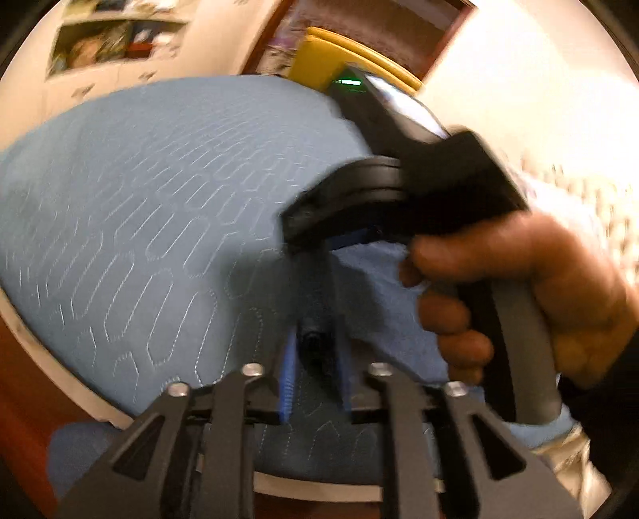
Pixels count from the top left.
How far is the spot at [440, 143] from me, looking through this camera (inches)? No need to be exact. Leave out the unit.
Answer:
3
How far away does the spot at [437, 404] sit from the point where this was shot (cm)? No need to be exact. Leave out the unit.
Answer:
7
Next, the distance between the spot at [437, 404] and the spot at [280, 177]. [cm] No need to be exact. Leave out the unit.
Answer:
23
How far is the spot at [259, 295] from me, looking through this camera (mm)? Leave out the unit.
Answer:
138
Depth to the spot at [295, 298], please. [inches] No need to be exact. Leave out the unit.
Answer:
6
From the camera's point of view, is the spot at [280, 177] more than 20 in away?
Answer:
No
